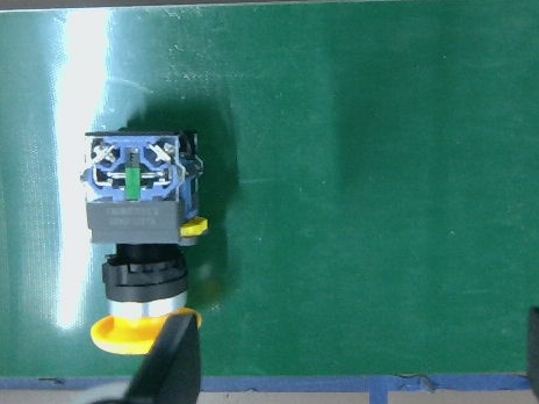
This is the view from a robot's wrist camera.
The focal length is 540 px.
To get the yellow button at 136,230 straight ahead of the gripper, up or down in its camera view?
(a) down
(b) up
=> b
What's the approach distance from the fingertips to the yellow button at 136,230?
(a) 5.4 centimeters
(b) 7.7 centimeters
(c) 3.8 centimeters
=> c
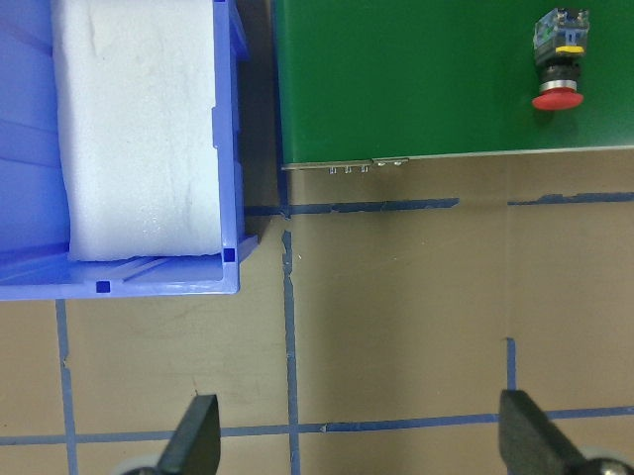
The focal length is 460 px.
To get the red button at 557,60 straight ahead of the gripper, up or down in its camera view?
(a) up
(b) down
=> a
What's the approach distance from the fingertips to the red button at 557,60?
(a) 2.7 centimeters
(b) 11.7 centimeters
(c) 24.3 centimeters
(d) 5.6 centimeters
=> c
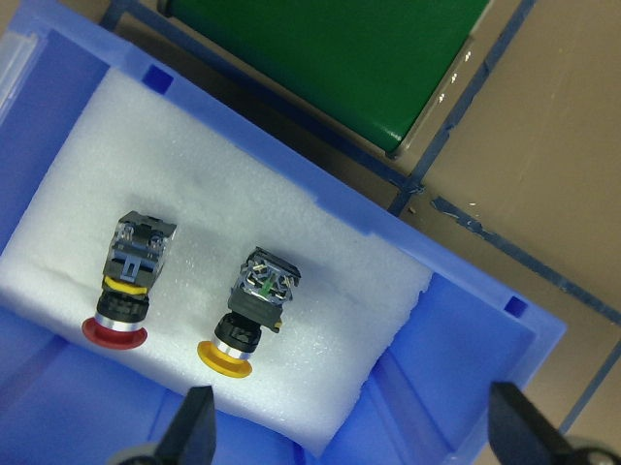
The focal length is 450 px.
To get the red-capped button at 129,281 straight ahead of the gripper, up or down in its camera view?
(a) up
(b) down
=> a
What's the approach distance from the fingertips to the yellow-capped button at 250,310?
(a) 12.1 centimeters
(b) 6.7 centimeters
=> a
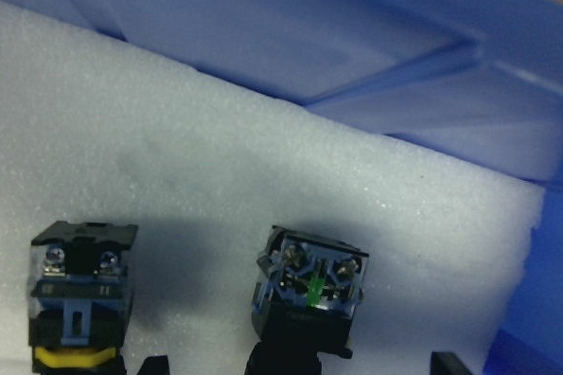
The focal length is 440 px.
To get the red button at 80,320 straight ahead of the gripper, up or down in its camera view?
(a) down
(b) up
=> b
